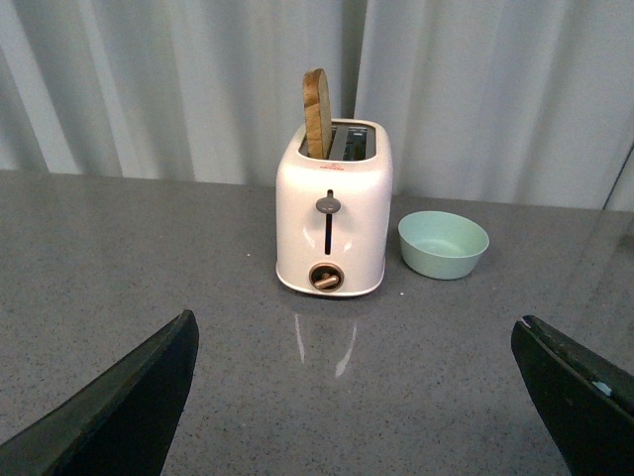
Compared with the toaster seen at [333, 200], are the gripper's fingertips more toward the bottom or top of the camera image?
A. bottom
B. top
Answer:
A.
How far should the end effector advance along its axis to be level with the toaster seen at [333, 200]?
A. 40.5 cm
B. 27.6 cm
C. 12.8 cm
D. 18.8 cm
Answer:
B.
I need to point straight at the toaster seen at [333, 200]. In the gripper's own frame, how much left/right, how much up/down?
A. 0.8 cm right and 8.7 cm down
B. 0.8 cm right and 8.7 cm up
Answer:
A.
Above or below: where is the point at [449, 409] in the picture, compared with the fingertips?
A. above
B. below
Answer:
B.
